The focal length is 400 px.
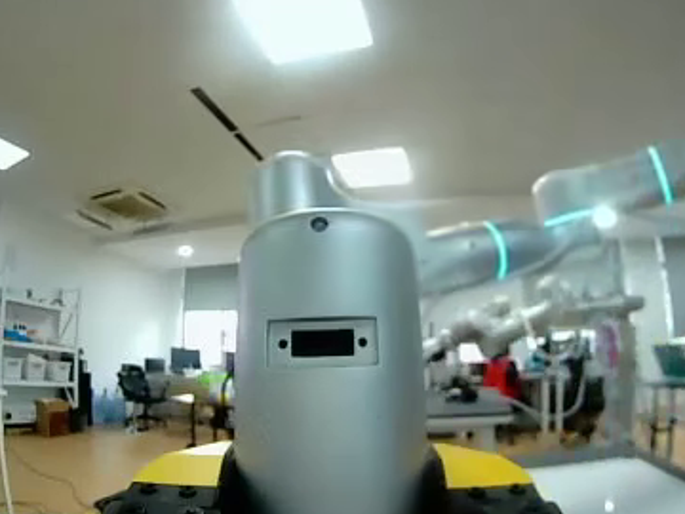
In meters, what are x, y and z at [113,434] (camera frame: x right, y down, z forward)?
(-2.606, 1.989, 3.716)

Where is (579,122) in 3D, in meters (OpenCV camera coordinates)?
(1.850, -1.072, 2.651)

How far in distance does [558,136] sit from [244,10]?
8.343 feet

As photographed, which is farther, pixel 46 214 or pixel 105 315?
pixel 105 315

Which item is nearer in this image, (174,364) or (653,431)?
(653,431)

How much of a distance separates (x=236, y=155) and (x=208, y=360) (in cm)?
346.2

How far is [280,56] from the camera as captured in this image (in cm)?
202.4

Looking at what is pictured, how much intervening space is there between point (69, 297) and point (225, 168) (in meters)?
2.854

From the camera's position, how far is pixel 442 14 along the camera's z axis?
6.069 ft

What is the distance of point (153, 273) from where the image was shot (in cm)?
569.9

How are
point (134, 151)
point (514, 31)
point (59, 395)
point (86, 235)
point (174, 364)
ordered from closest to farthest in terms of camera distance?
point (514, 31) → point (134, 151) → point (59, 395) → point (86, 235) → point (174, 364)

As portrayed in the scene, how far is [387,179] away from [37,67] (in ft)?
10.086

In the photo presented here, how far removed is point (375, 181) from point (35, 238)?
407.1 centimetres

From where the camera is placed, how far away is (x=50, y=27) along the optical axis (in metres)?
1.582

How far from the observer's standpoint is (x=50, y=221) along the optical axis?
410.8 cm

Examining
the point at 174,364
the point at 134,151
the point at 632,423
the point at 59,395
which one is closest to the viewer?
the point at 632,423

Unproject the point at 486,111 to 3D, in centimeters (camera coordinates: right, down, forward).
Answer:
(103.7, -106.4, 266.6)

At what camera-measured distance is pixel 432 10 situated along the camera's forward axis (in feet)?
5.996

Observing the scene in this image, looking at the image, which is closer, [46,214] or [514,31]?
[514,31]

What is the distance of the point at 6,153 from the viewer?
8.532ft

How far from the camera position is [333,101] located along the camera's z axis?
8.614 ft

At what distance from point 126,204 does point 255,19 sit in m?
3.003

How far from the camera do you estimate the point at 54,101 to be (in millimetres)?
2197
